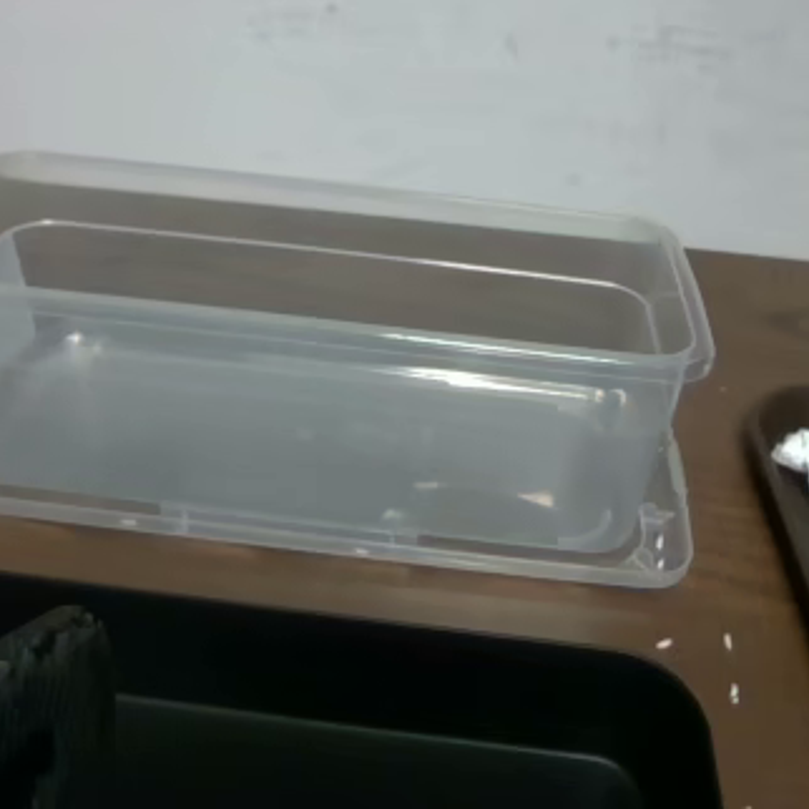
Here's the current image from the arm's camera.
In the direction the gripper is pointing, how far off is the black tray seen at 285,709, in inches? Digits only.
4.5
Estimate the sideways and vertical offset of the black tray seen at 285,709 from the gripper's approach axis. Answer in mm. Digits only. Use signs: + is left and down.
+63, +143
